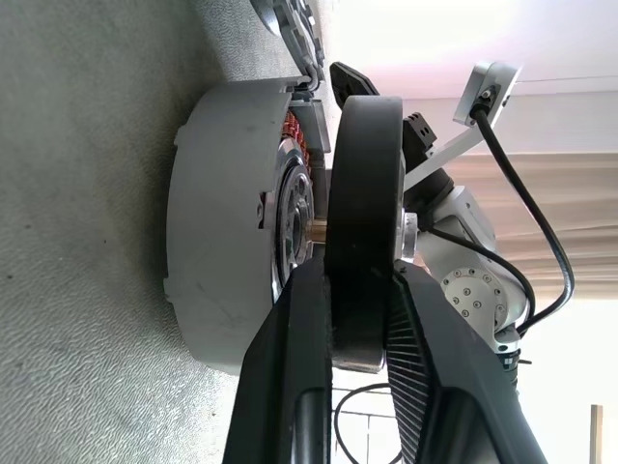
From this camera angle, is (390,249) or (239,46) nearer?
(390,249)

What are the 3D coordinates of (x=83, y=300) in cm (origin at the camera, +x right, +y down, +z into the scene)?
(-4.6, 1.3, 7.6)

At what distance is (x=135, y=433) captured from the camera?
0.097m

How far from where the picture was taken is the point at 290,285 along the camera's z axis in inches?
3.33

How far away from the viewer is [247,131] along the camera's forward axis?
0.101m

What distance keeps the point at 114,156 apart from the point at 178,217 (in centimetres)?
2.2

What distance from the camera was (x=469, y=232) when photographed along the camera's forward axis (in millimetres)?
298

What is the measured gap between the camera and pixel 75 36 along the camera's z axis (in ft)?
0.226

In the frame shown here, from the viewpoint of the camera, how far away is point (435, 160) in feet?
0.807

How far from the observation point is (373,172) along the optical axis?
3.67 inches

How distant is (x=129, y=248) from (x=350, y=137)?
6.1 centimetres

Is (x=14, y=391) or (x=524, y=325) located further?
(x=524, y=325)

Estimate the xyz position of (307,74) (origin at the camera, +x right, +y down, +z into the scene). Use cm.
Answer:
(-0.1, -5.8, 13.7)

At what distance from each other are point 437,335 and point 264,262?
0.150ft

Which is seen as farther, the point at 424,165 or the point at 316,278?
the point at 424,165

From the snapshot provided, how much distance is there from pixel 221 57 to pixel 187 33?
0.091 feet

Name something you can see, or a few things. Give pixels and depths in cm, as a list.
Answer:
- motor housing [217, 226]: 9.6 cm

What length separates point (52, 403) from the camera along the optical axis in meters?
0.069
